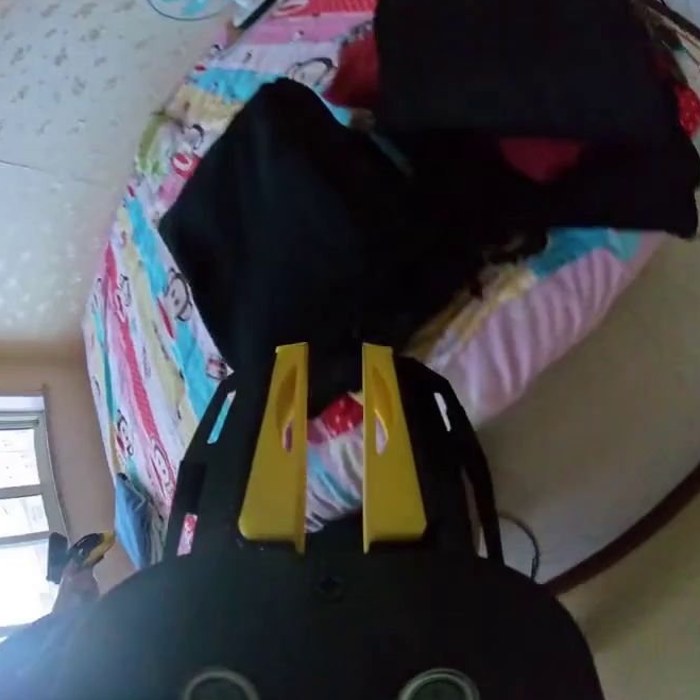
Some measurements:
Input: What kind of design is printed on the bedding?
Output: Colorful stripes with cartoon monkey faces
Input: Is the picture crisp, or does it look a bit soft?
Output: A bit soft and blurry
Input: distance camera the spot at (x=167, y=134)
Answer in centimetres. Answer in JSON.
Output: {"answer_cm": 85.1}
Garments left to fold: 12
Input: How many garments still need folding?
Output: 12 garments
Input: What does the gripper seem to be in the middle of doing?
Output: Handling or folding dark clothing
Input: Please tell me the depth of the bed @ (x=138, y=304) as seen from the camera. Answer in centimetres. Answer in JSON.
Output: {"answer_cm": 89.2}
